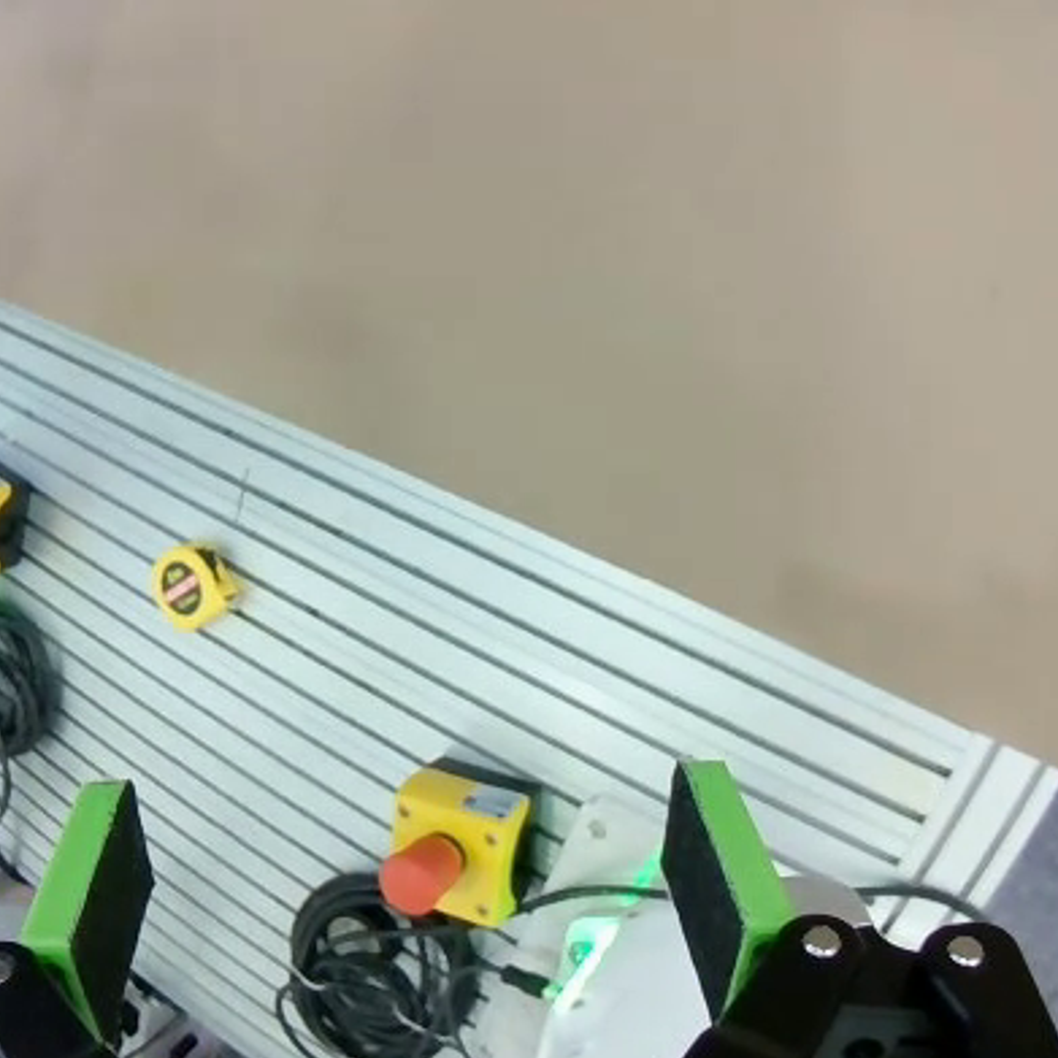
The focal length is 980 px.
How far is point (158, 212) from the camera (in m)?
0.481
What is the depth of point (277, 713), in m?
0.685
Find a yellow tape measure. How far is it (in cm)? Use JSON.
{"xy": [193, 585], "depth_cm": 67.9}
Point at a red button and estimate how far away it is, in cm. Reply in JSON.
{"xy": [418, 872], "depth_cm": 51.8}
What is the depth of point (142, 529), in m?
0.723
